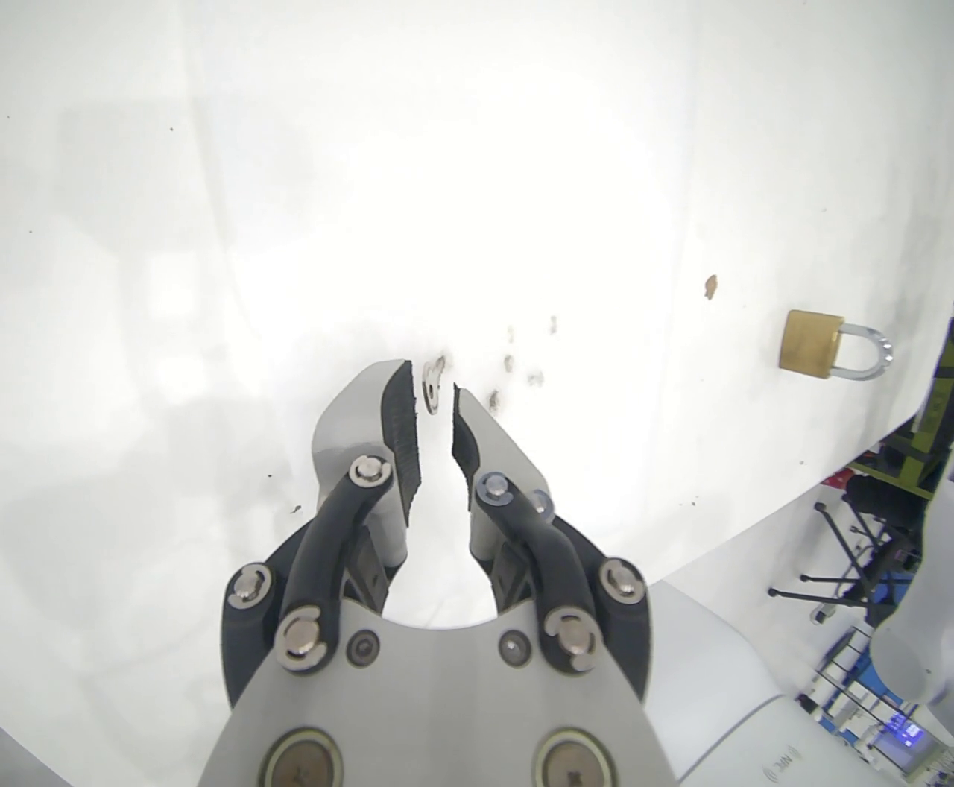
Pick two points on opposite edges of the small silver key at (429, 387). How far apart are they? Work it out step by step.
Real size ≈ 2.2 cm
Endpoints: (426, 409), (435, 358)
Apparent size = √((435 − 426)² + (409 − 358)²) = 52 px
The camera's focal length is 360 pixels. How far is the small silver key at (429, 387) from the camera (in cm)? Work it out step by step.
Distance from the camera = focal length × real size ÷ apparent size = 360 × 2.2 ÷ 52 = 15.2 cm
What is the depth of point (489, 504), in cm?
8.4
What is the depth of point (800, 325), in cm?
24.2
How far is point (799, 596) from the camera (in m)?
2.19
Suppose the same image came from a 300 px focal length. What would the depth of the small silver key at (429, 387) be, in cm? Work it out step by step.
Distance from the camera = focal length × real size ÷ apparent size = 300 × 2.2 ÷ 52 = 12.7 cm
